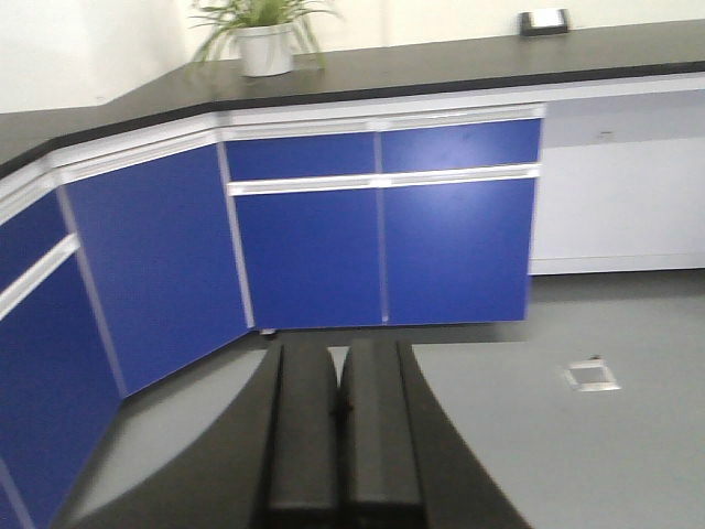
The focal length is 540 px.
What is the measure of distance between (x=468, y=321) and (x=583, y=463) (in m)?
0.467

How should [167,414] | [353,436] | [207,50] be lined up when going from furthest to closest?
1. [207,50]
2. [167,414]
3. [353,436]

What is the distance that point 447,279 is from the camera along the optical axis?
148.3 centimetres

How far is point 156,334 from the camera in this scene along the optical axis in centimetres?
141.3

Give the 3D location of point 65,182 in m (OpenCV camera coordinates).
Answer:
(-0.569, -0.125, 1.141)

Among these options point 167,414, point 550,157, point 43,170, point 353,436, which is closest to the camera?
point 353,436

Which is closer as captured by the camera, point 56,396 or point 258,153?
point 56,396

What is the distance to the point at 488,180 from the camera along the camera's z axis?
134.5 centimetres

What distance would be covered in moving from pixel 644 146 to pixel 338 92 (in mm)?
989

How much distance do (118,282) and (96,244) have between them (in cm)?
11.5

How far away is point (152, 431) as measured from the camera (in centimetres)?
139.1

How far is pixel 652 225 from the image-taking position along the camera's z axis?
5.707 feet

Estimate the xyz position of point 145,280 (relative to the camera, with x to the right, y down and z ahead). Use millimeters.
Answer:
(-472, 95, 1340)

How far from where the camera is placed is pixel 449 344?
5.234ft

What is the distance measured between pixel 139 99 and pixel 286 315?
70.7 centimetres

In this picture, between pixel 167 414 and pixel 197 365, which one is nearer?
pixel 167 414

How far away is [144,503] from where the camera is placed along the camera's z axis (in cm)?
6.8

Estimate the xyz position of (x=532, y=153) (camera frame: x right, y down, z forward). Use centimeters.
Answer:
(46.9, -21.3, 130.9)

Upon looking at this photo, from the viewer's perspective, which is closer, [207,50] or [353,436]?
[353,436]

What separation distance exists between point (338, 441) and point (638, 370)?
1.579m

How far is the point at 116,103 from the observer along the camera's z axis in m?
1.346

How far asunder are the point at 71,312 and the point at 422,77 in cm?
95.5

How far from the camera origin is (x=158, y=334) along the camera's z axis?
1.415 meters
